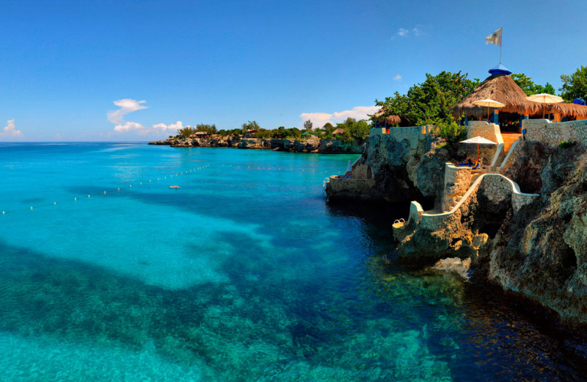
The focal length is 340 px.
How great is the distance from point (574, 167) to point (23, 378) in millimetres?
22757

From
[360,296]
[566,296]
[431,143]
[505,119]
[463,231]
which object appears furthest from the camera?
[505,119]

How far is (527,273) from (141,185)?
5059cm

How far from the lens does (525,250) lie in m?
15.1

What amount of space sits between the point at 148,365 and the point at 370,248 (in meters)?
15.4

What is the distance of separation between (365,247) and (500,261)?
8.60 metres

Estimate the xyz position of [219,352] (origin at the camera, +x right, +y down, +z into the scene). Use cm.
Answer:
(-272, 594, 1237)

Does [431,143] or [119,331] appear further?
[431,143]

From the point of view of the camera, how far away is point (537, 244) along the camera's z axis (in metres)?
14.4

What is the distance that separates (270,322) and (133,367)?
17.5ft

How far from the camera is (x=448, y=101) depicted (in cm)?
4053

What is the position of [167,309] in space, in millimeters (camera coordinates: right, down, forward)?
(-5730, 5396, 15258)

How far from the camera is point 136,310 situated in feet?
49.8

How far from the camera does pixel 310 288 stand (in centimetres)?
1734

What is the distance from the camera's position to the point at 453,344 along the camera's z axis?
41.1 feet

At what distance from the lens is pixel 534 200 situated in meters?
16.3

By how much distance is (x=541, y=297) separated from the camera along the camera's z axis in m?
13.8

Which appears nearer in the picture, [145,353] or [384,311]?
[145,353]

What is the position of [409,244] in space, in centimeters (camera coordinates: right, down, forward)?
(703, 326, 2025)

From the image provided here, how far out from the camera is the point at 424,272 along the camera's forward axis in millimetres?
18359

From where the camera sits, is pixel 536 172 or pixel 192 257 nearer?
pixel 536 172

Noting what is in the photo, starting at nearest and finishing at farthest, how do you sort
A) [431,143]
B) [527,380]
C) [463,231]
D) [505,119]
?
[527,380] < [463,231] < [431,143] < [505,119]

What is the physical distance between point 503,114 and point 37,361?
36062mm
